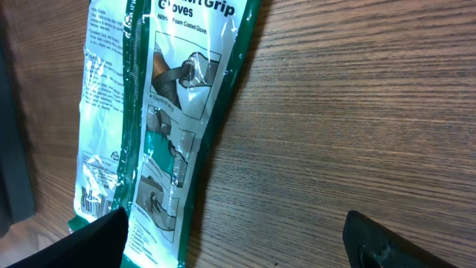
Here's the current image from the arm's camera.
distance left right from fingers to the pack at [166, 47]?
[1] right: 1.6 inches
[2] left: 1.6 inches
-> [2] left: 1.6 inches
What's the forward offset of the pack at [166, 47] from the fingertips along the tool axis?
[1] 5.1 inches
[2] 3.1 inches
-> [2] 3.1 inches
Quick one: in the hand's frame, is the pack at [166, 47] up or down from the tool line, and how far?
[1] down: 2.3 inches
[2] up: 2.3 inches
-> [2] up: 2.3 inches
